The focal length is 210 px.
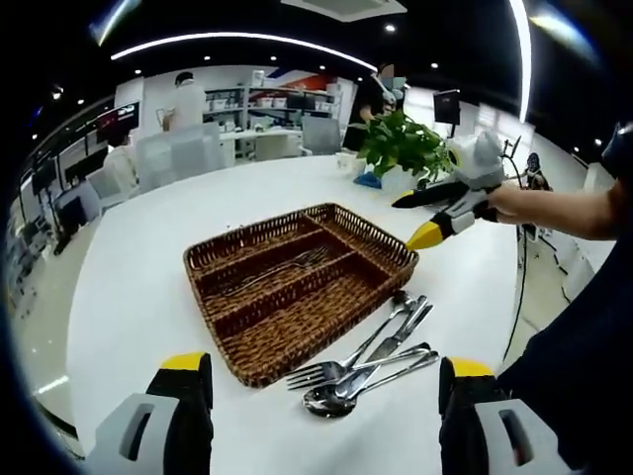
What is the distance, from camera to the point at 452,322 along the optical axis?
304 mm

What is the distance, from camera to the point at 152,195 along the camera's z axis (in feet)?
1.965

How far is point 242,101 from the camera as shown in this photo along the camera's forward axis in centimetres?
327.3

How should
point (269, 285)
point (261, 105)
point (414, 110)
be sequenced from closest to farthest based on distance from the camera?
point (269, 285), point (261, 105), point (414, 110)

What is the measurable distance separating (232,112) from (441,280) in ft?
15.787

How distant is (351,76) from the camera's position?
4.046m

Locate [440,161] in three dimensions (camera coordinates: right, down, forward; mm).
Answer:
(393, -328, 598)

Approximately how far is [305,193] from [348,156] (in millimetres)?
398

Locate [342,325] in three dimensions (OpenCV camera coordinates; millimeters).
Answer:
(18, 85, 248)

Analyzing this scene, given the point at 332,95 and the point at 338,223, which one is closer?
the point at 338,223

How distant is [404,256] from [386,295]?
0.361 ft

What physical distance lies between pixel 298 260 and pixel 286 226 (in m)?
0.098

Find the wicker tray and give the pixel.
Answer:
[259,365]

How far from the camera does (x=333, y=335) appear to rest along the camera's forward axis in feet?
0.809

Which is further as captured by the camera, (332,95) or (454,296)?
(332,95)

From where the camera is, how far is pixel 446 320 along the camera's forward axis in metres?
0.307

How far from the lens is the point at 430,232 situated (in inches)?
8.65

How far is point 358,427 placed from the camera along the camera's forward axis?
0.169 metres
